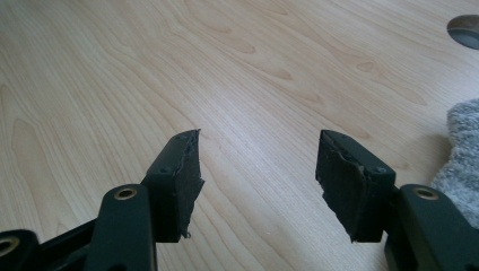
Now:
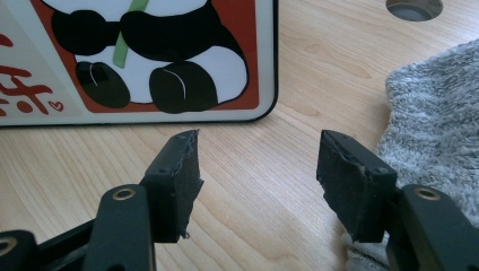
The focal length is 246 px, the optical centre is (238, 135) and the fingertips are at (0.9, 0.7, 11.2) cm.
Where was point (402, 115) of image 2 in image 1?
[469, 153]
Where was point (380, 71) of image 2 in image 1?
[437, 100]
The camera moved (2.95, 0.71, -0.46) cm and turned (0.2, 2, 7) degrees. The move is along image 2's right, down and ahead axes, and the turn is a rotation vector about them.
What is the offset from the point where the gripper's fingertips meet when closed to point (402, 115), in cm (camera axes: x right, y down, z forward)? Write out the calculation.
In image 1: (469, 153)
Lens distortion: small
Corrected for the turn = (469, 153) rotated by (-0.2, -2, -7) degrees = (454, 126)
Shift in x = 454 − 402 = 52 px
Pixels from centre = 454 − 238 = 216 px
Depth = (focal length × move right − pixels from centre × move ahead) / shift = (246 × 2.95 − 216 × (-0.46)) / 52 = (725.7 − (-99.36)) / 52 = 825.06 / 52 = 15.9 cm
Right of the camera = (x − centre x) × depth / focal length = (402 − 238) × 15.9 / 246 = 10.6 cm
Down from the camera = (y − centre y) × depth / focal length = (115 − 135) × 15.9 / 246 = -1.3 cm
From the fingertips = (right, down, depth) − fingertips = (10.6, -1.3, 15.9) − (0.9, 0.7, 11.2) = (9.7, -2.0, 4.7) cm
Between the fingers? no
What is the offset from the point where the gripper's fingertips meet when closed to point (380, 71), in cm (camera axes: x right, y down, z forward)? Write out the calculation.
In image 1: (437, 100)
Lens distortion: small
Corrected for the turn = (437, 100) rotated by (-0.2, -2, -7) degrees = (418, 79)
Shift in x = 418 − 380 = 38 px
Pixels from centre = 418 − 238 = 180 px
Depth = (focal length × move right − pixels from centre × move ahead) / shift = (246 × 2.95 − 180 × (-0.46)) / 38 = (725.7 − (-82.8)) / 38 = 808.5 / 38 = 21.3 cm
Right of the camera = (x − centre x) × depth / focal length = (380 − 238) × 21.3 / 246 = 12.3 cm
Down from the camera = (y − centre y) × depth / focal length = (71 − 135) × 21.3 / 246 = -5.5 cm
From the fingertips = (right, down, depth) − fingertips = (12.3, -5.5, 21.3) − (0.9, 0.7, 11.2) = (11.4, -6.2, 10.1) cm
Between the fingers? no
